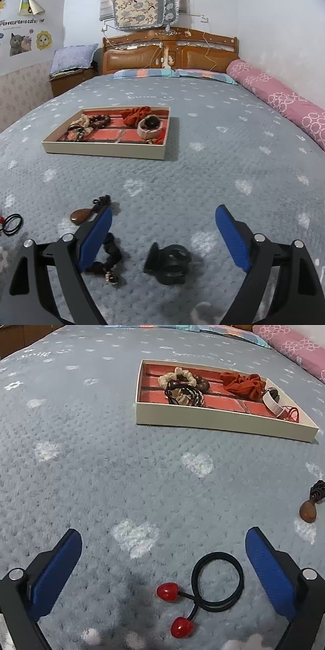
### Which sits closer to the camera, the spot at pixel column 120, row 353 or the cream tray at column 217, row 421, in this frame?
the cream tray at column 217, row 421

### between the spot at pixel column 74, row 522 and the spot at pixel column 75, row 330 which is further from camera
the spot at pixel column 75, row 330

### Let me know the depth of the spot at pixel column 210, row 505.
21.3 centimeters

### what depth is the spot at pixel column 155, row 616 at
13.3 centimeters

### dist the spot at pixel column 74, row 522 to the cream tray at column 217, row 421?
23.4 centimeters

